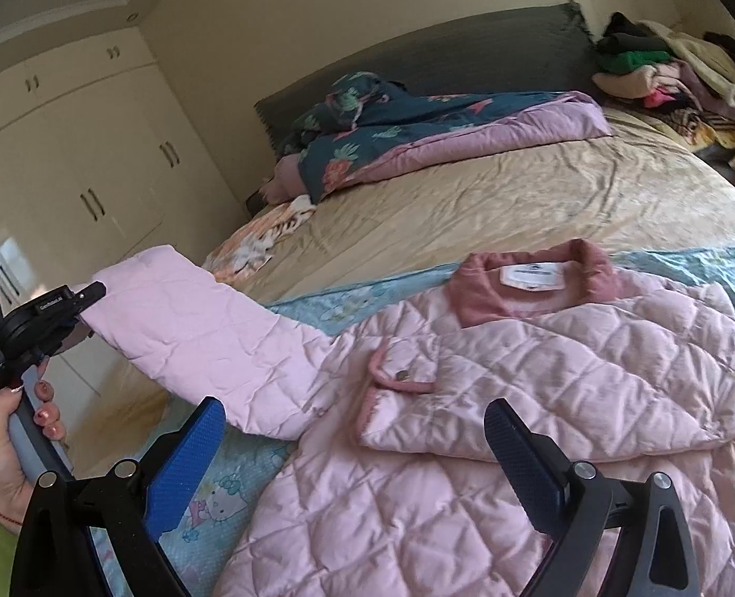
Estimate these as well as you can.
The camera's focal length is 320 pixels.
Tell me the distance from the viewpoint to point (216, 98). In centimetres, please.
194cm.
For this image, determine the depth of point (439, 133). In centimetres, please.
99cm.
Could you figure out which of point (164, 378) and point (286, 267) is farther away?
Point (286, 267).
